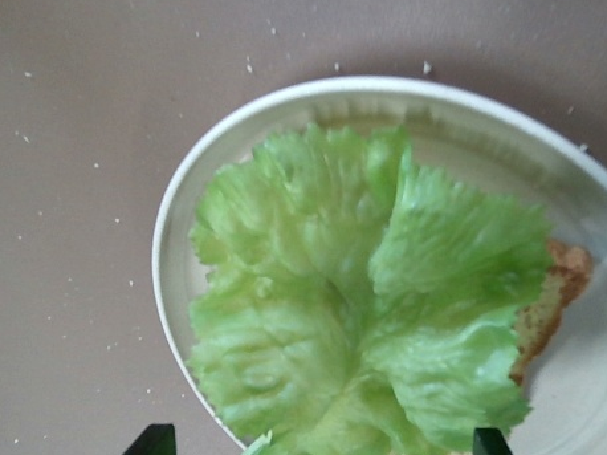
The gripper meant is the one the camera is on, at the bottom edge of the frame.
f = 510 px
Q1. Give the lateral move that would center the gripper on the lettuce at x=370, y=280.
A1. It's 12 millimeters right.

